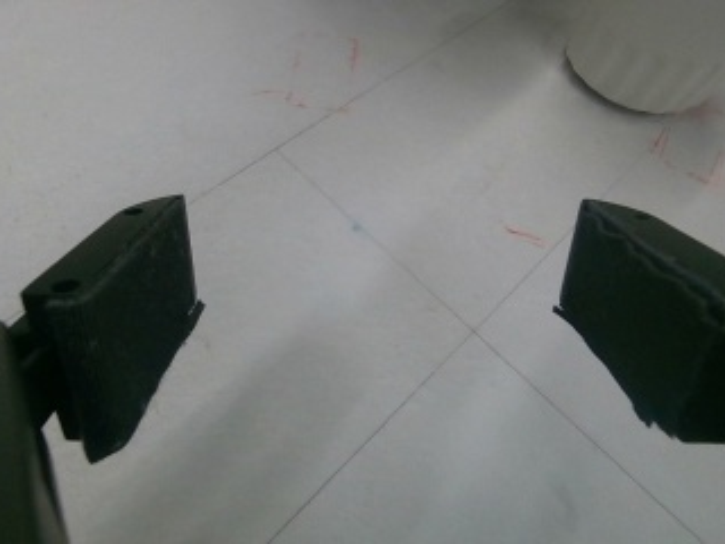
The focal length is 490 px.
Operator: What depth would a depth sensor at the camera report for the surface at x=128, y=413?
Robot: About 7.8 cm
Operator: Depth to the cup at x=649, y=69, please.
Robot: About 18.3 cm
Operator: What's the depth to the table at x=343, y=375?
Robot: About 13.9 cm
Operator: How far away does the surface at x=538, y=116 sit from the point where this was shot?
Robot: About 19.8 cm
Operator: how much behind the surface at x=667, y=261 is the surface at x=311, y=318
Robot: About 7.0 cm
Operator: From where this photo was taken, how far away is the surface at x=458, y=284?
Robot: About 15.8 cm
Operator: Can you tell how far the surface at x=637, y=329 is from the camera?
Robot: About 8.2 cm
